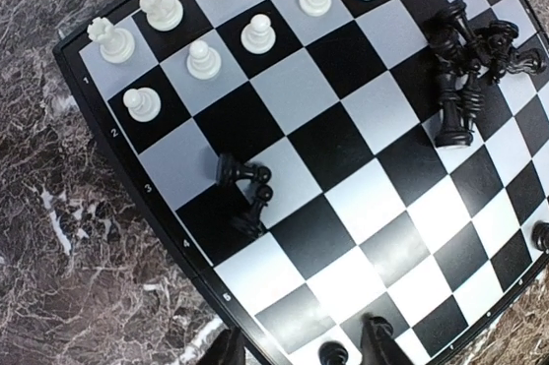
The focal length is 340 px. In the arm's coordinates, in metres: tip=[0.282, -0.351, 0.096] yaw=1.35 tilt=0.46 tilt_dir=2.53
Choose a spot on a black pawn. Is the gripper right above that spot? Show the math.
Black pawn: at (334, 357)
Spot straight below the gripper: (276, 275)
Gap right in the picture ≈ 0.028 m
Gap up in the picture ≈ -0.048 m
Picture right, in the arm's axes = (cos(yaw), sin(yaw)) = (cos(1.35), sin(1.35)) = (0.219, 0.976)
Picture up, in the arm's axes = (-sin(yaw), cos(yaw)) = (-0.976, 0.219)
Move = gap right × picture right + gap up × picture up = 0.028 × (0.219, 0.976) + (-0.048) × (-0.976, 0.219) = (0.053, 0.017) m
New position = tip + move = (0.282, -0.351) + (0.053, 0.017) = (0.335, -0.334) m
Length of the move = √(0.053² + 0.017²) = 0.056 m
Lined up (within 0.02 m)? 0.056 ≥ 0.02, so no
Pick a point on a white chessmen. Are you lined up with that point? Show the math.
White chessmen: at (203, 59)
Spot straight below the gripper: (276, 275)
Gap right in the picture ≈ -0.030 m
Gap up in the picture ≈ 0.099 m
Picture right, in the arm's axes = (cos(yaw), sin(yaw)) = (cos(1.35), sin(1.35)) = (0.219, 0.976)
Picture up, in the arm's axes = (-sin(yaw), cos(yaw)) = (-0.976, 0.219)
Move = gap right × picture right + gap up × picture up = -0.030 × (0.219, 0.976) + 0.099 × (-0.976, 0.219) = (-0.103, -0.008) m
New position = tip + move = (0.282, -0.351) + (-0.103, -0.008) = (0.179, -0.359) m
Length of the move = √((-0.103)² + (-0.008)²) = 0.103 m
Lined up (within 0.02 m)? 0.103 ≥ 0.02, so no
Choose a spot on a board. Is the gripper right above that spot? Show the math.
Board: at (312, 138)
Spot straight below the gripper: (276, 275)
Gap right in the picture ≈ 0.019 m
Gap up in the picture ≈ 0.066 m
Picture right, in the arm's axes = (cos(yaw), sin(yaw)) = (cos(1.35), sin(1.35)) = (0.219, 0.976)
Picture up, in the arm's axes = (-sin(yaw), cos(yaw)) = (-0.976, 0.219)
Move = gap right × picture right + gap up × picture up = 0.019 × (0.219, 0.976) + 0.066 × (-0.976, 0.219) = (-0.060, 0.033) m
New position = tip + move = (0.282, -0.351) + (-0.060, 0.033) = (0.222, -0.318) m
Length of the move = √((-0.060)² + 0.033²) = 0.068 m
Lined up (within 0.02 m)? 0.068 ≥ 0.02, so no
